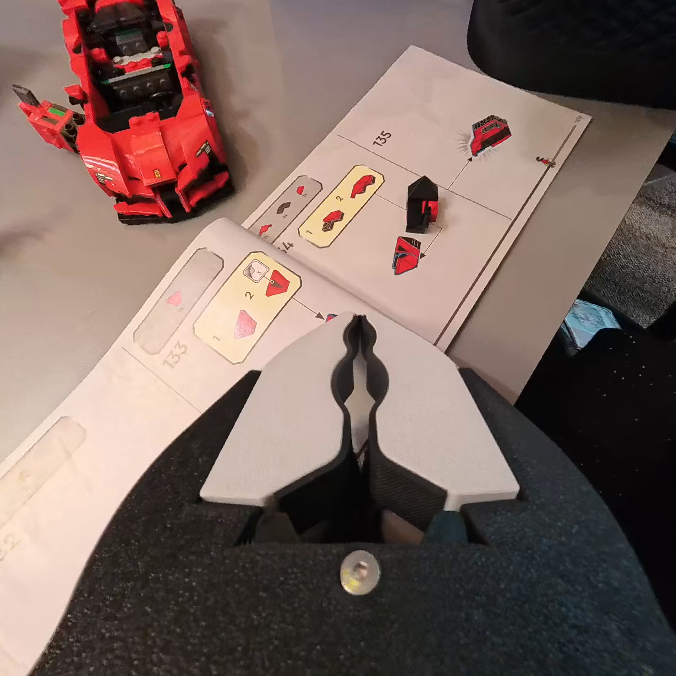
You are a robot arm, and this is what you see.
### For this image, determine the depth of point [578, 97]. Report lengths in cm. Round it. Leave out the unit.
20

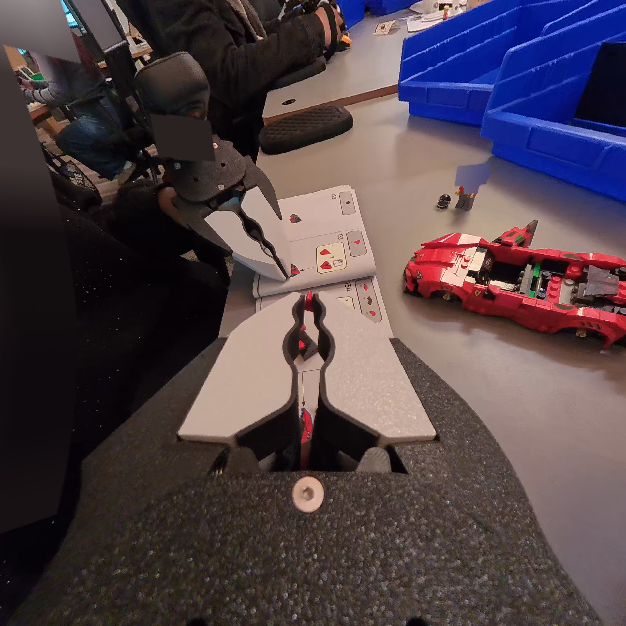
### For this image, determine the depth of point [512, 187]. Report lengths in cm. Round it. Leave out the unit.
31

